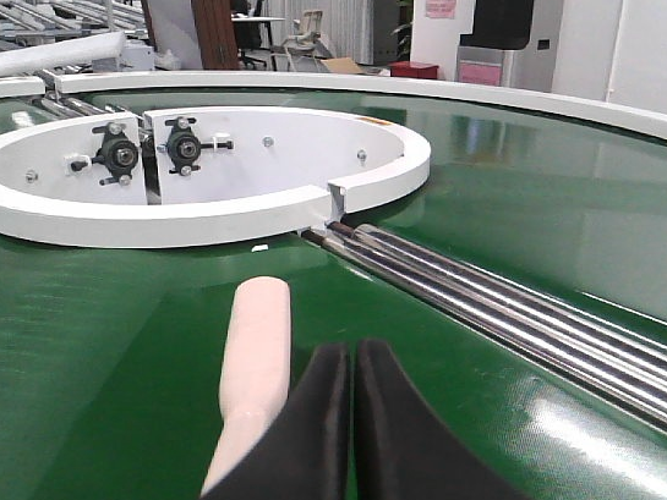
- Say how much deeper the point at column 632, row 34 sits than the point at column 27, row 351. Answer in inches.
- 107.2 inches.
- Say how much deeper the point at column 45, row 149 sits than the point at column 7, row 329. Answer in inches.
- 17.5 inches.
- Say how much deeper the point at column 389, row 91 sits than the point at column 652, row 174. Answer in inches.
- 26.6 inches.
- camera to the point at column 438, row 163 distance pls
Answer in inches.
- 37.4 inches.
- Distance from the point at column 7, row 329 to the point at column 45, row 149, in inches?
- 20.6 inches.
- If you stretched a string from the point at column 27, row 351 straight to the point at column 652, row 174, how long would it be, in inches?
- 33.3 inches.
